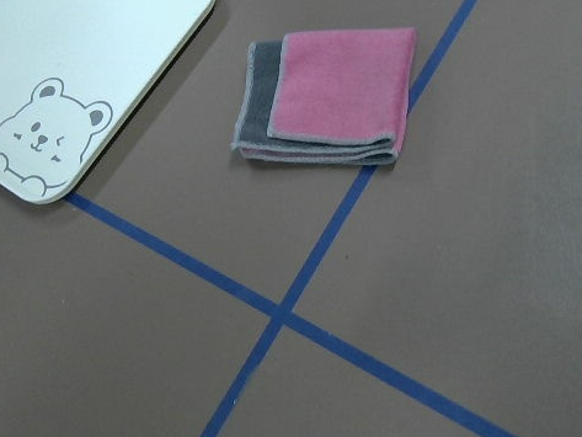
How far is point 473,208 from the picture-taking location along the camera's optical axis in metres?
0.384

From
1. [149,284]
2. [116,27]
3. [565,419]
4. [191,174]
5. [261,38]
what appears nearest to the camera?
[565,419]

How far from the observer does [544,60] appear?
416 millimetres

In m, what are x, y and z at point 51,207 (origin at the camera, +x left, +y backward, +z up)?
(0.204, -0.488, 0.009)

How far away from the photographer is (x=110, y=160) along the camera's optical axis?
0.492 metres

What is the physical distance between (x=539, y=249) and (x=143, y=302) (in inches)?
11.04

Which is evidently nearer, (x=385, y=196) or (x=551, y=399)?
(x=551, y=399)

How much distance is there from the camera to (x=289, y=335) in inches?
15.07

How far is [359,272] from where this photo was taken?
388 mm

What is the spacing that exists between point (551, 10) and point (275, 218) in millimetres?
265

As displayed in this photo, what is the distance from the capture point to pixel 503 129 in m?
0.402

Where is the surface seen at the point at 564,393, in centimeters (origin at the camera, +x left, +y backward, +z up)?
(-15.8, -32.3, -10.1)

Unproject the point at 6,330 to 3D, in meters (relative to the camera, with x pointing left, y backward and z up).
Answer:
(0.223, -0.448, -0.088)

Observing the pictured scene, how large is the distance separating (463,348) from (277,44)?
0.282 metres

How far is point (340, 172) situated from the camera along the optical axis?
1.394 feet

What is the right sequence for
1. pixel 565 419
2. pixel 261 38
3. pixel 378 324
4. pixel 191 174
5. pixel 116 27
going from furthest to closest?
pixel 116 27, pixel 261 38, pixel 191 174, pixel 378 324, pixel 565 419

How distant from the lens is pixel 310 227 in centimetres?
41.2

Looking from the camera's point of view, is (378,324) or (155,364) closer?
(378,324)

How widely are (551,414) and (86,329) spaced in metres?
0.323

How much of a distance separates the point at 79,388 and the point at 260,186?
0.198 metres

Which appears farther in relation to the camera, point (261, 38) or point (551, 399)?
point (261, 38)

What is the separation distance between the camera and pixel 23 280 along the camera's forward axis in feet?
1.523

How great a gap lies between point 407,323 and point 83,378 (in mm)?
236
